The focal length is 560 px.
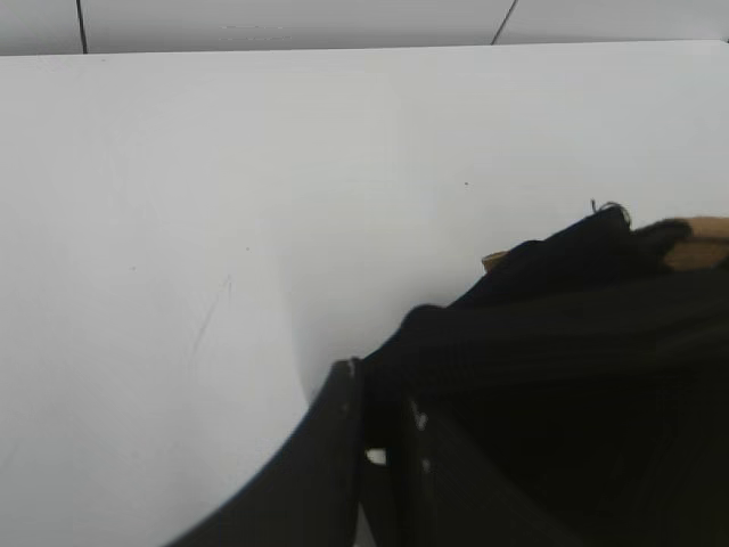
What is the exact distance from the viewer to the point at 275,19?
49.4cm

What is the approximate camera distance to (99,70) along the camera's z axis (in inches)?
15.69

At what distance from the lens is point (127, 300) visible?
1.004 ft

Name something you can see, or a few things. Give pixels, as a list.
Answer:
- bag [592, 343]

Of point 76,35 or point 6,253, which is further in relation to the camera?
point 76,35

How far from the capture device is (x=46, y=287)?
0.30 metres

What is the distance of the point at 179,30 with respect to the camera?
46.5 centimetres

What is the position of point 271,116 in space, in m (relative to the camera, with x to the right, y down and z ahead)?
(-0.070, -0.104, 0.422)

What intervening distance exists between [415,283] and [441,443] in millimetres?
289

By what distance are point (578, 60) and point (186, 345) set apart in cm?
52.7

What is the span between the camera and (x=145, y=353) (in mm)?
292

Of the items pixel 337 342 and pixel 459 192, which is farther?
pixel 459 192

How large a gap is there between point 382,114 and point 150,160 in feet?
0.62

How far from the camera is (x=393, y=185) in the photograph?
41.8cm

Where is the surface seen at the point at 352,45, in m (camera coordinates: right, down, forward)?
(-0.012, -0.206, 0.552)

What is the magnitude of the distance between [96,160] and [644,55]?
0.62 metres

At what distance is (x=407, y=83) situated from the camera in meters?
0.50

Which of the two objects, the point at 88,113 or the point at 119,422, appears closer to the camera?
the point at 119,422
